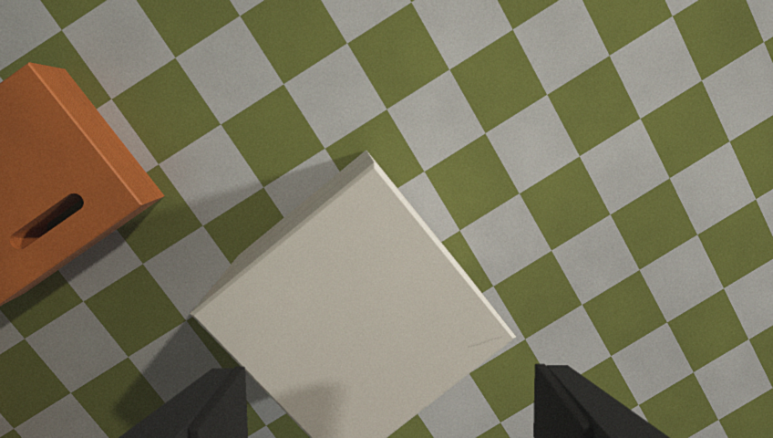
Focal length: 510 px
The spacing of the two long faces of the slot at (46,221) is 0.2 inches.
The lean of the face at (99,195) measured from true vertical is 90°.
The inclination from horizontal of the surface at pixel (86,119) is 90°.
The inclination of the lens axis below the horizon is 78°.
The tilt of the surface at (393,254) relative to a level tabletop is 0°.
